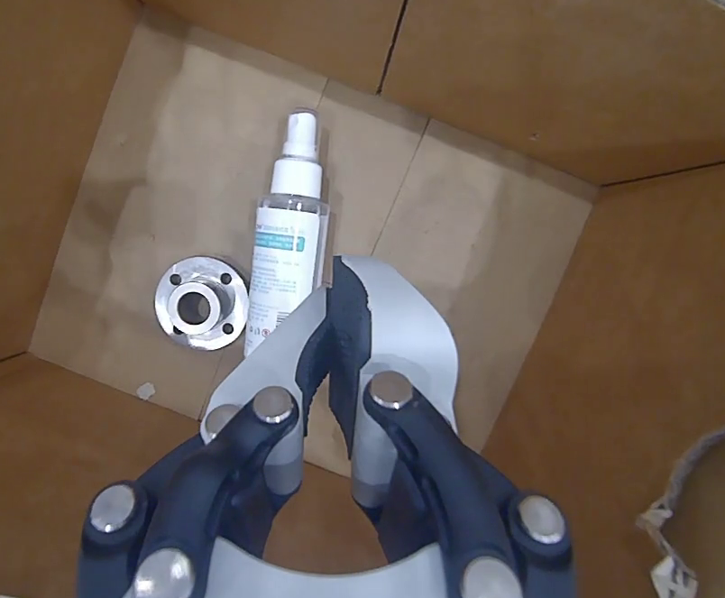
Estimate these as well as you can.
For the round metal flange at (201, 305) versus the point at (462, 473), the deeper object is the round metal flange at (201, 305).
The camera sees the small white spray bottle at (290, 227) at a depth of 8.5 inches.
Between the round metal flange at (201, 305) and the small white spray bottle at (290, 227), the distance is 3.0 inches.
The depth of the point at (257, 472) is 3.1 inches.
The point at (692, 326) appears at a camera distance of 6.4 inches.
